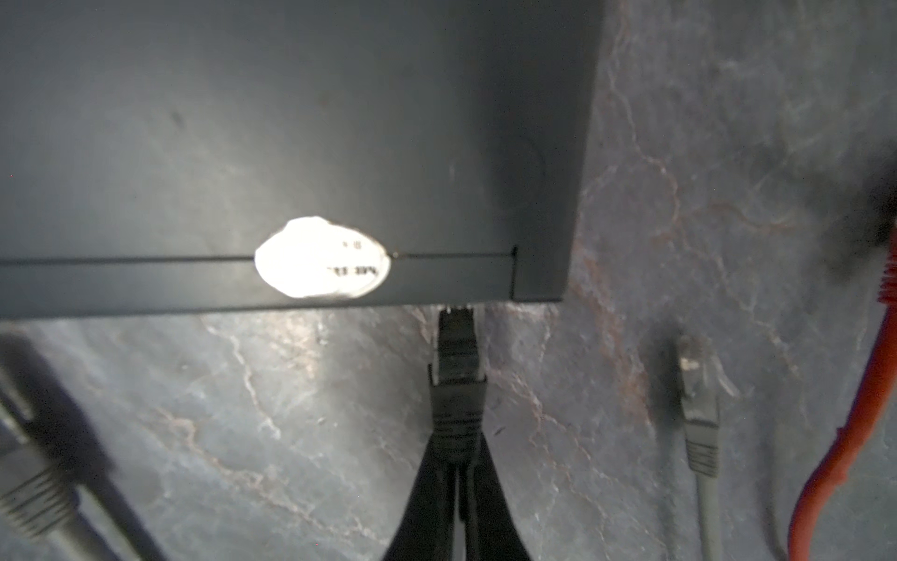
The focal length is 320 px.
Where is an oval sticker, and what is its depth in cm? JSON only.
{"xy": [319, 260], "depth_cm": 5.2}
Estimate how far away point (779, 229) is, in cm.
9.1
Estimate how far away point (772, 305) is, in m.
0.099
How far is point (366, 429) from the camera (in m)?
0.092
